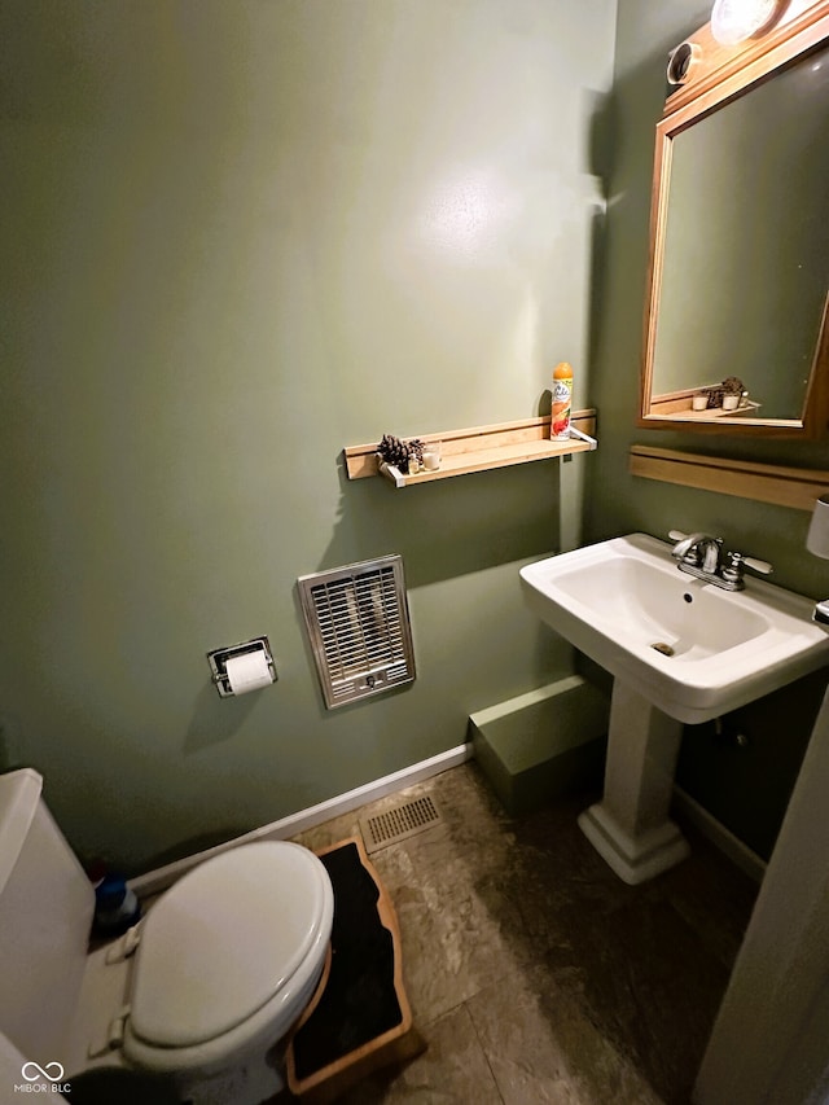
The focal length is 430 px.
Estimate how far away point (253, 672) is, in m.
1.154
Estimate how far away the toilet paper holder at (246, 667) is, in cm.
117.9
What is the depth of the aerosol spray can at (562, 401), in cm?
124.0
